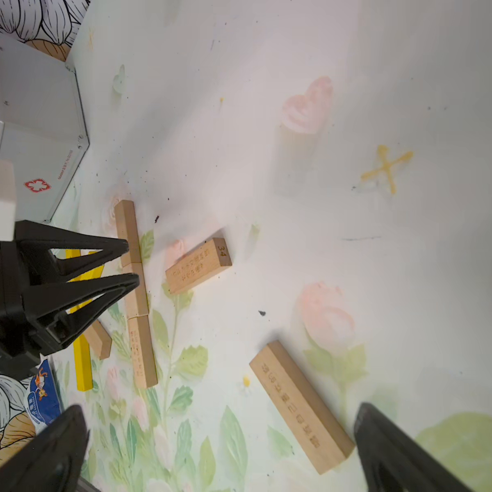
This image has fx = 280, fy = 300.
sideways and up-down fingertip shift to the wooden block at (326, 443): Right 6 centimeters, down 8 centimeters
the wood block at (142, 356) L-R distance from jaws: Left 9 centimeters
the wood block at (142, 356) distance along gripper axis: 17 centimeters
